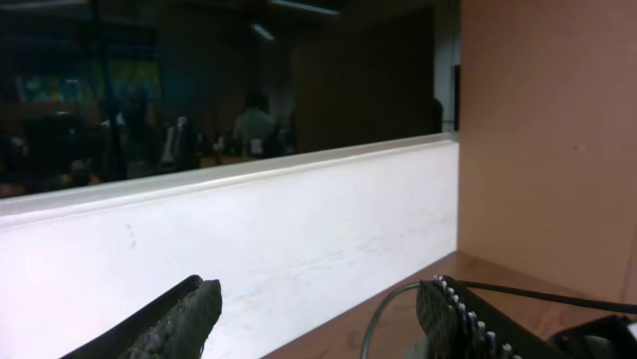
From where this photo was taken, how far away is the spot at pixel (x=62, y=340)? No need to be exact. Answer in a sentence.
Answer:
The range from the camera to the spot at pixel (x=62, y=340) is 0.42 m.
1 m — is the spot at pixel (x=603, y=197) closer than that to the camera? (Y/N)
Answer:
Y
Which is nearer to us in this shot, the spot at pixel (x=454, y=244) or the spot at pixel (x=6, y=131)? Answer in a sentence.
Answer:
Of the spot at pixel (x=454, y=244) and the spot at pixel (x=6, y=131), the one in front from the camera's view is the spot at pixel (x=6, y=131).
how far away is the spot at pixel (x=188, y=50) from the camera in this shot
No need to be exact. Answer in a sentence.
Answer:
From where the picture was taken, the spot at pixel (x=188, y=50) is about 0.59 m away.
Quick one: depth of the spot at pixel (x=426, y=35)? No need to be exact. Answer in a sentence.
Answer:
The camera sees the spot at pixel (x=426, y=35) at a depth of 1.02 m.
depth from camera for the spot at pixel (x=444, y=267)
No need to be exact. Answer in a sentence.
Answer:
The image puts the spot at pixel (x=444, y=267) at a depth of 0.97 m.
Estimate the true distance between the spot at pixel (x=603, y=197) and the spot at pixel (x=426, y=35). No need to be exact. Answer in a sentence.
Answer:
The distance of the spot at pixel (x=603, y=197) from the spot at pixel (x=426, y=35) is about 0.66 m.
